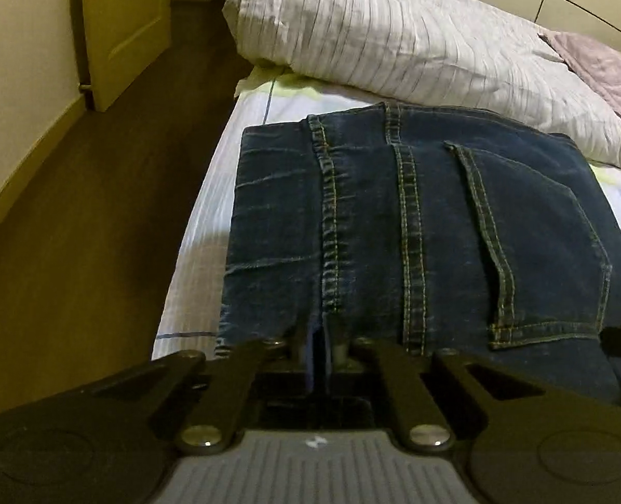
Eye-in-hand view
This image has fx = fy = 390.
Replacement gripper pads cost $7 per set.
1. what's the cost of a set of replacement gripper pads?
$7
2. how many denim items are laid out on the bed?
One
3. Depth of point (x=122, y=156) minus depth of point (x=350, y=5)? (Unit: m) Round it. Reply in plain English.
The difference in camera distance, point (x=122, y=156) minus point (x=350, y=5), is 0.64 m.
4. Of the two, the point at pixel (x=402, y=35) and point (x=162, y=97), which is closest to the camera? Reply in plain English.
In this photo, of the point at pixel (x=402, y=35) and point (x=162, y=97), the one closer to the camera is the point at pixel (x=402, y=35).
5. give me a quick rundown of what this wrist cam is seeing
The gripper is at the bottom of the frame, facing dark blue denim laid on a bed with a light-coloured sheet. Behind the denim is a pale striped pillow or piece of bedding, with something pink at the right edge. On the left there's a brown floor and a partly visible door.
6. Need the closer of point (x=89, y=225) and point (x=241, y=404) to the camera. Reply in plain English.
From the camera's viewpoint, the closer of point (x=89, y=225) and point (x=241, y=404) is point (x=241, y=404).
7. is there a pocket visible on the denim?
Yes
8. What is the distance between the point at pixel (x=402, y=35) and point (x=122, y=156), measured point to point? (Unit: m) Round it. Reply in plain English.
A straight line from the point at pixel (x=402, y=35) to point (x=122, y=156) would be 0.93 m long.
